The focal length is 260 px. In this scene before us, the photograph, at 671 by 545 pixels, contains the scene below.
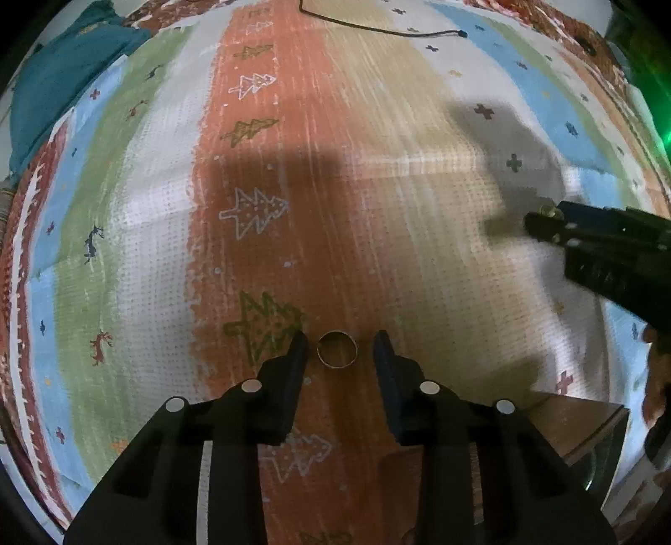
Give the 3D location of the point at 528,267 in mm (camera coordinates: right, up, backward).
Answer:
(124, 6, -137)

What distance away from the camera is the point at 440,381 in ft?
0.404

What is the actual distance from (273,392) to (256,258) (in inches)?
3.17

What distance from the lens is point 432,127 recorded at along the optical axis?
0.156m

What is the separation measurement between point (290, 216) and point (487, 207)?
124 mm

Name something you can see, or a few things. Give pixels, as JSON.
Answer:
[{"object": "brown box", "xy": [583, 427]}, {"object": "teal cloth", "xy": [63, 79]}, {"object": "plain ring", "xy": [337, 349]}]

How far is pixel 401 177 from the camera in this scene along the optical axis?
14.7cm

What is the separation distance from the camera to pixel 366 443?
0.371 feet

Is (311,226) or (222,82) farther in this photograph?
(222,82)

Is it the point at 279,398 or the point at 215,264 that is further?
the point at 215,264

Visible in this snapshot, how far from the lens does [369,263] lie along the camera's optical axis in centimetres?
13.6

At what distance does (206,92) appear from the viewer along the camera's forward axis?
0.162m

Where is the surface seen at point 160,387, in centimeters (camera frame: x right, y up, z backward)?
(-10.5, -6.5, -11.4)

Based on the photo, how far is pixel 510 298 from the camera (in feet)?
0.438

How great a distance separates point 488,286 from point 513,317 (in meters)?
0.027

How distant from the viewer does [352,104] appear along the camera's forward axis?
0.159 metres

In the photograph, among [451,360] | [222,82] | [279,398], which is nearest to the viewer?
[279,398]

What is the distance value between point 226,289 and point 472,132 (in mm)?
201
